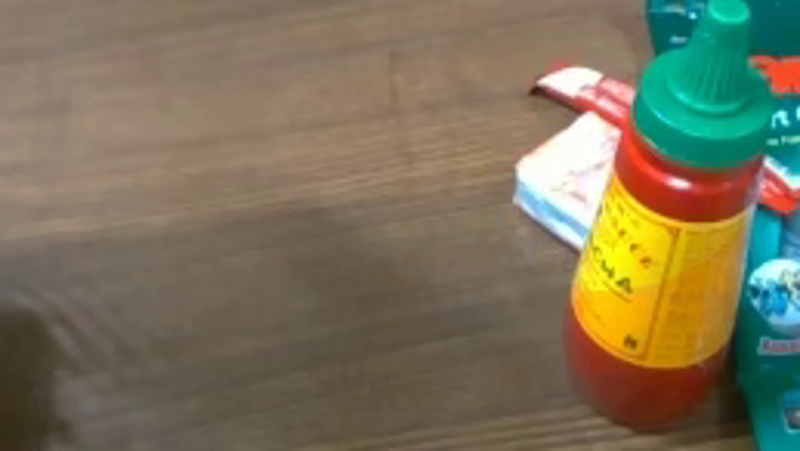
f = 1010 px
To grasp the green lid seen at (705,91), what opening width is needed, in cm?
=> approximately 3.5 cm
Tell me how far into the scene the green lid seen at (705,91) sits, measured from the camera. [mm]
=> approximately 286 mm
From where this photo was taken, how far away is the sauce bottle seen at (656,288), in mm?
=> approximately 326 mm
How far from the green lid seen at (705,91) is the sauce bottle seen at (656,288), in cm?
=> approximately 7.4 cm
